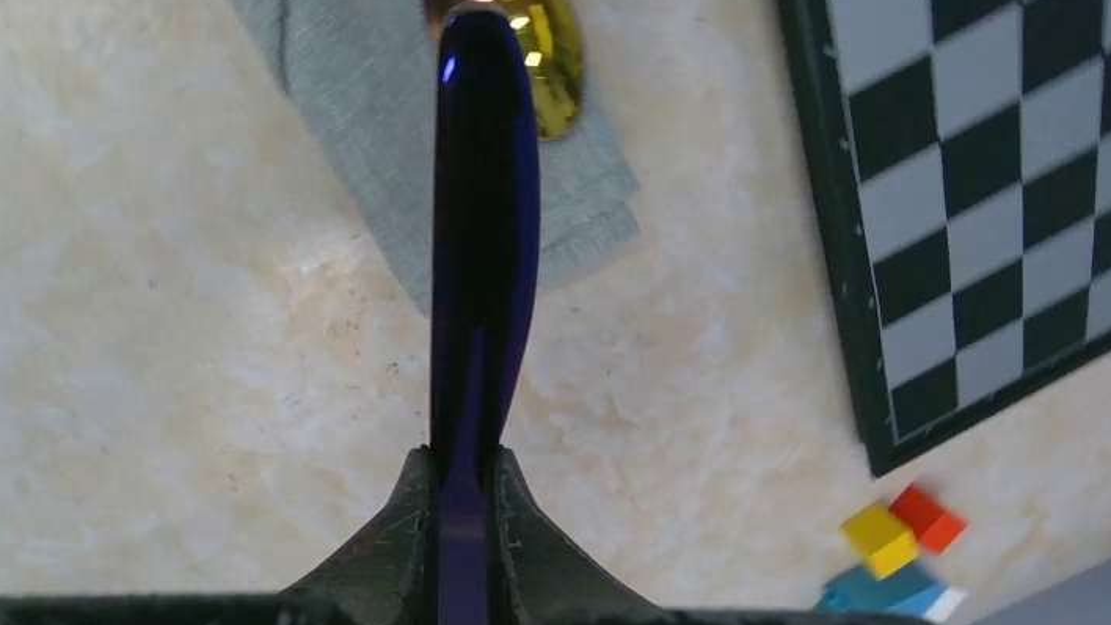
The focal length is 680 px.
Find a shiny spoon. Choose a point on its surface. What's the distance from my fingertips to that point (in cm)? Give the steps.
Where the fingertips would meet: at (468, 466), depth: about 14.9 cm
Shiny spoon: at (484, 226), depth: about 10.4 cm
Ahead = object depth - fingertip depth = 10.4 - 14.9 = -4.5 cm
Right of the fingertips: about 0.4 cm
Down from the fingertips: about -4.3 cm
Straight-line distance = sqrt(ahead^2 + right^2 + down^2) = sqrt((-4.5)^2 + 0.4^2 + (-4.3)^2) = 6.2 cm
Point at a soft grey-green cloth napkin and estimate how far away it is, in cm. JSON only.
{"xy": [346, 46], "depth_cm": 20.0}
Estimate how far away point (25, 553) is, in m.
0.271
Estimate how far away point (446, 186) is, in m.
0.100
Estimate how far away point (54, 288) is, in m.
0.229
